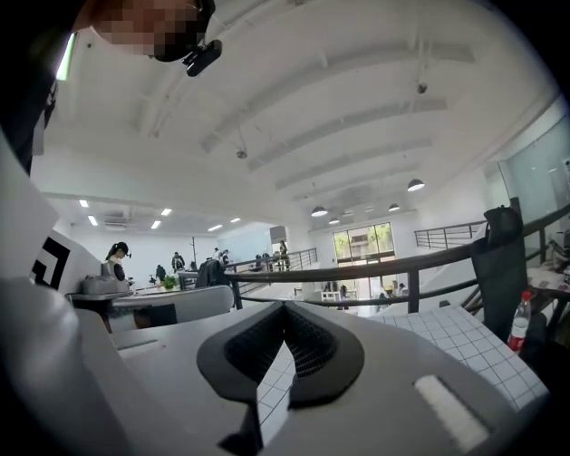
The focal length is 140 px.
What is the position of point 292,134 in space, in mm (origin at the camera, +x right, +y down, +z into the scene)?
(165, -2170, 2839)

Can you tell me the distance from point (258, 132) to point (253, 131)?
122 millimetres

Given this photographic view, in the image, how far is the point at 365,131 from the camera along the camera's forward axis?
2.675 m

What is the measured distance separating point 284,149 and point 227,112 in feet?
5.274

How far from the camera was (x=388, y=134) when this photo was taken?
8.619 feet

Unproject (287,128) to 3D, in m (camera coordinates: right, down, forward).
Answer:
(0.057, -2.193, 2.642)

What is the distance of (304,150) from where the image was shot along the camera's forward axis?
3.361 meters

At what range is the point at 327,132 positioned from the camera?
267.0 cm

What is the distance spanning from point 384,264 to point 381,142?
399.0cm

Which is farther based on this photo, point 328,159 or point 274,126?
point 328,159

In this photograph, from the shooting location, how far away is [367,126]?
8.225 feet

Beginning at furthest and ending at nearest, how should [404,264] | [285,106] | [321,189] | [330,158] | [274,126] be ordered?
[321,189]
[330,158]
[274,126]
[285,106]
[404,264]

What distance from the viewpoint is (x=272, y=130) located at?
8.709 feet

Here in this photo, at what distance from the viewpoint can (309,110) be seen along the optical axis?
2.210 metres

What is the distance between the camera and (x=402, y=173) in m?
3.765

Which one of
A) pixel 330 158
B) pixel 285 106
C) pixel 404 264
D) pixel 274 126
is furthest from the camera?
pixel 330 158

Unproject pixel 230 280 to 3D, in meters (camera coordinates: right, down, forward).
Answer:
(-0.526, 0.507, 1.222)

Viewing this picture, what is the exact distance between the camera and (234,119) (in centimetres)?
207.7

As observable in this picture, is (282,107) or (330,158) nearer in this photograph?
(282,107)

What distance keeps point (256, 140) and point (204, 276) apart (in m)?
3.012

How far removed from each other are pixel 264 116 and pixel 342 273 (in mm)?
2961

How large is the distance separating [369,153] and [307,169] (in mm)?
1933

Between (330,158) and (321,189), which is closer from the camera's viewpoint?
(330,158)
